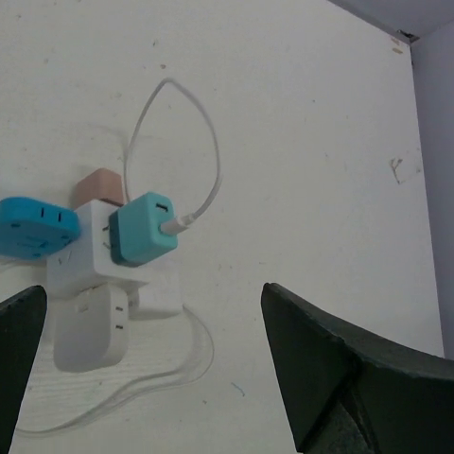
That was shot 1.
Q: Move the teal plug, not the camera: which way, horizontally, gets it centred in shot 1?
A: Right
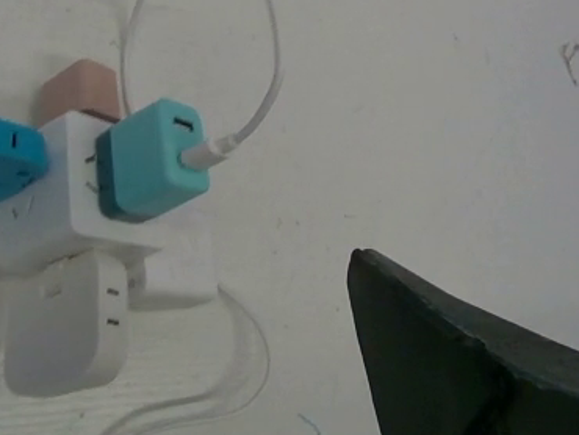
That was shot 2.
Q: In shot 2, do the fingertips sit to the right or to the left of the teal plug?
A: Right
